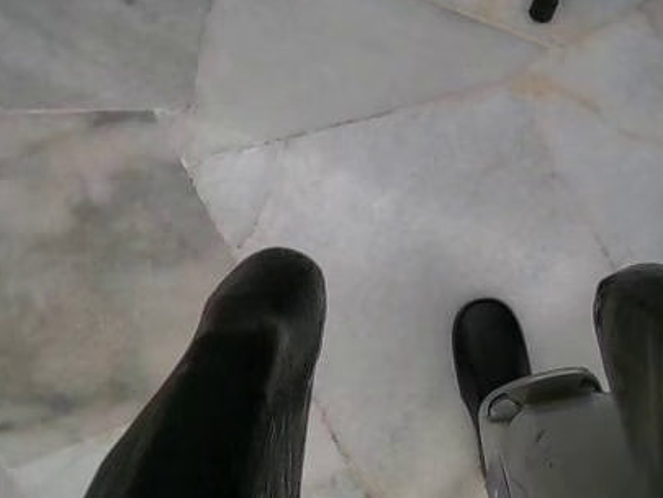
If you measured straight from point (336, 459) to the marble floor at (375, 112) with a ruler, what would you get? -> 0.340 metres
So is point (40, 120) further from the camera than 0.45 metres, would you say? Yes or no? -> yes
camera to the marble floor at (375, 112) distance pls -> 0.648 metres
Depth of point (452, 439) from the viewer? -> 0.631 metres
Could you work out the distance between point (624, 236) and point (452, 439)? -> 0.257 metres
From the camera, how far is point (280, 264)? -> 0.099 metres
